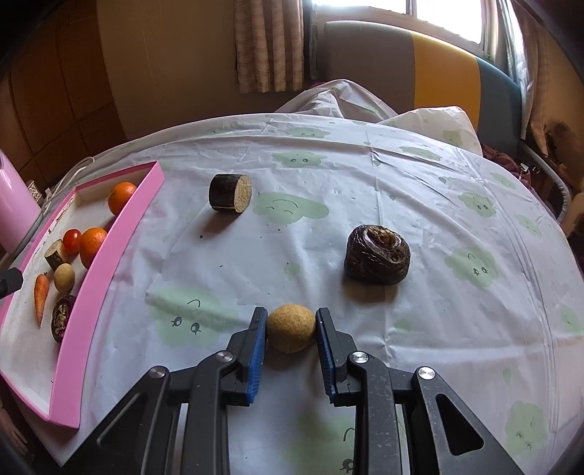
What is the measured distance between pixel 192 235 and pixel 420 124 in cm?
56.0

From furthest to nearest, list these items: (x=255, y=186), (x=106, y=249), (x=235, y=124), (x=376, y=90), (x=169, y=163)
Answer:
1. (x=376, y=90)
2. (x=235, y=124)
3. (x=169, y=163)
4. (x=255, y=186)
5. (x=106, y=249)

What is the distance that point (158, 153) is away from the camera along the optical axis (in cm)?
31.1

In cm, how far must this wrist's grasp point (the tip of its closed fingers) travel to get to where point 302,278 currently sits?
3.0

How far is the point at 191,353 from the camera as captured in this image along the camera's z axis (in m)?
0.12

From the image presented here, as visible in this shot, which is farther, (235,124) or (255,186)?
(235,124)

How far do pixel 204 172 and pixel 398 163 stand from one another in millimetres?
250

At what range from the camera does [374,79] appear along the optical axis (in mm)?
663

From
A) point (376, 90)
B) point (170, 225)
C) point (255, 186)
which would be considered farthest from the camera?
point (376, 90)

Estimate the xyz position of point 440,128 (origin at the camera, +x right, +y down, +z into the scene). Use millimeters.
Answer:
(371, -311, 395)

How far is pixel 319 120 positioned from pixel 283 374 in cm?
40.0

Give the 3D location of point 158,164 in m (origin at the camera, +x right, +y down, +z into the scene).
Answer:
(-0.166, -0.114, 0.232)

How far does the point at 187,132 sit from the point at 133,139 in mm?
1502

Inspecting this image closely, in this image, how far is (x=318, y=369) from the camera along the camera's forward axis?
0.11 m

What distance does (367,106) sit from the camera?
561mm

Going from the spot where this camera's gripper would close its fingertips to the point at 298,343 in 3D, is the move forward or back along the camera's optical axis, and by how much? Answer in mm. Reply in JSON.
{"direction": "back", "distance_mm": 23}

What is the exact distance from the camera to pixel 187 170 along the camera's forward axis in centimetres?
26.3

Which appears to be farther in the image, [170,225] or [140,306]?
[170,225]

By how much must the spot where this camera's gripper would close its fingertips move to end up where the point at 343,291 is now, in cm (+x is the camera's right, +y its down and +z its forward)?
(3.3, -1.3, 1.2)

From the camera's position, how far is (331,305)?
0.443 ft

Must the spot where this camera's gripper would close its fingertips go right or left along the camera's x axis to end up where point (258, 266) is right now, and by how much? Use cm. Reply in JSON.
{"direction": "left", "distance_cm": 2.4}

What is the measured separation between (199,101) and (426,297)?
143.3 centimetres

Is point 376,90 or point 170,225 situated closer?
point 170,225

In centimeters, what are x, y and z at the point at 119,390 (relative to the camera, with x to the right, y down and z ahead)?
(-10.9, 8.6, 9.2)

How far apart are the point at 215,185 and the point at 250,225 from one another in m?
0.05

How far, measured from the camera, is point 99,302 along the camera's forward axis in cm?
12.9

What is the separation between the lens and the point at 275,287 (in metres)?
0.15
